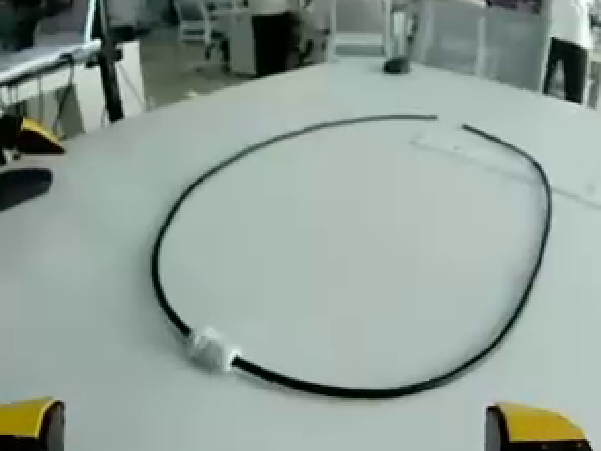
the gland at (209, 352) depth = 24.2 centimeters.
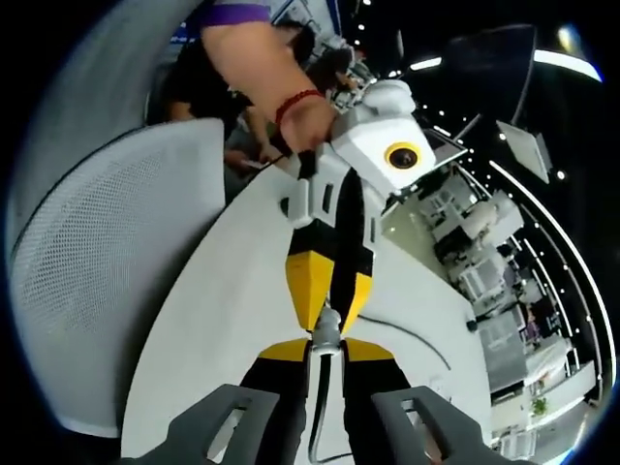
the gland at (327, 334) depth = 11.0 centimeters.
